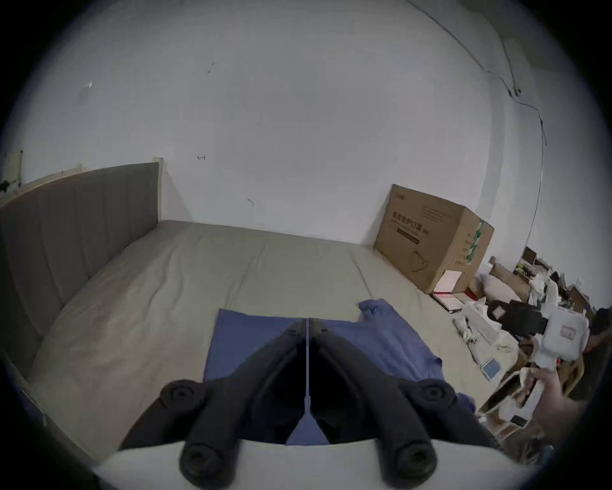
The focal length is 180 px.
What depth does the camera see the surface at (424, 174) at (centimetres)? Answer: approx. 116 cm
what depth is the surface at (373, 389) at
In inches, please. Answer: approx. 2 in
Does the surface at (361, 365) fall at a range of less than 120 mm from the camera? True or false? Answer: true
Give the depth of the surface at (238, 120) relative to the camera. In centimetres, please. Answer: approx. 80 cm
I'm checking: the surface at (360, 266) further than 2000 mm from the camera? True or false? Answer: false
